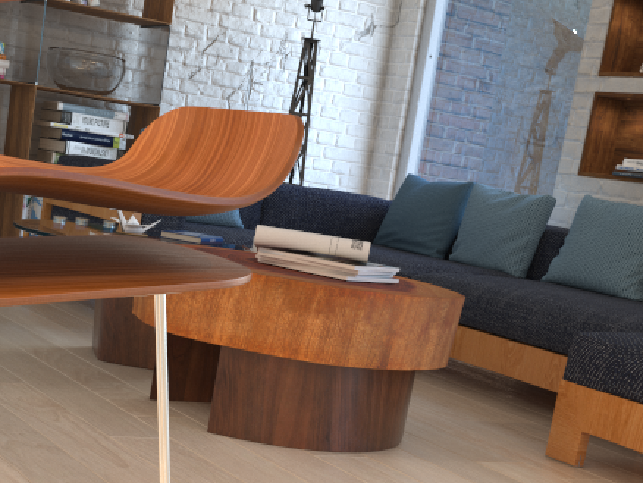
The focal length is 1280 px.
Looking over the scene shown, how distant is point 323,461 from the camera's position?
10.7 feet

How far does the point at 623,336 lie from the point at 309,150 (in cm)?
403

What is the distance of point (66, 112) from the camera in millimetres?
6418

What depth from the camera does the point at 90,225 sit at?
4.71 metres

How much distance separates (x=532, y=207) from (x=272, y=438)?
2691mm

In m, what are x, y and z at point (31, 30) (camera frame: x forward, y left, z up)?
(6.36, 1.40, 1.01)

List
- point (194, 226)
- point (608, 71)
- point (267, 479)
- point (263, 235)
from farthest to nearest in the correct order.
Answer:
point (608, 71) → point (194, 226) → point (263, 235) → point (267, 479)

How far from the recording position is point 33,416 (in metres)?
3.24

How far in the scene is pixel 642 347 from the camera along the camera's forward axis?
3638 mm

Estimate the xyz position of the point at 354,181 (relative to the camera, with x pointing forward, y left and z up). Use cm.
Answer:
(777, -19, 34)

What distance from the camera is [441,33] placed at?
7.54 meters

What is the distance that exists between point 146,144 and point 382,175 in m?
6.19

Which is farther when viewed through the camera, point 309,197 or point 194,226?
point 309,197

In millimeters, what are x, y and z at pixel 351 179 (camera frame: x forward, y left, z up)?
(7756, -172, 349)

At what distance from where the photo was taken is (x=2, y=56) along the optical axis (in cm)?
622

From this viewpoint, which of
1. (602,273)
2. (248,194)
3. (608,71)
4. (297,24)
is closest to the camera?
(248,194)

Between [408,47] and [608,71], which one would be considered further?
[408,47]

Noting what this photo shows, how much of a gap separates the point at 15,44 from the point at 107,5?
56 cm

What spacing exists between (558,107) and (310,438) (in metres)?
3.67

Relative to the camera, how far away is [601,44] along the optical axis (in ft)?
19.9

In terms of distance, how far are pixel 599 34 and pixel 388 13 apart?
75.4 inches

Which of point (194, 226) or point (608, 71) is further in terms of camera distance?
point (608, 71)

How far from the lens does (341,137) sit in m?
7.68
